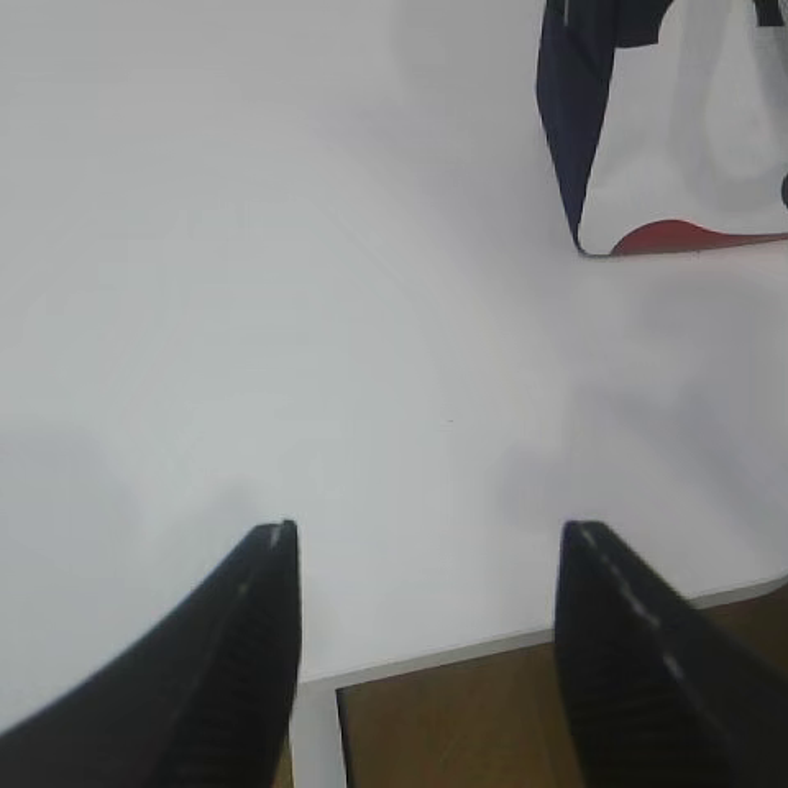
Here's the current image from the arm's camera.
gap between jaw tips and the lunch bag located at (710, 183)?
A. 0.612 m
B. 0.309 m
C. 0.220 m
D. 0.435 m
B. 0.309 m

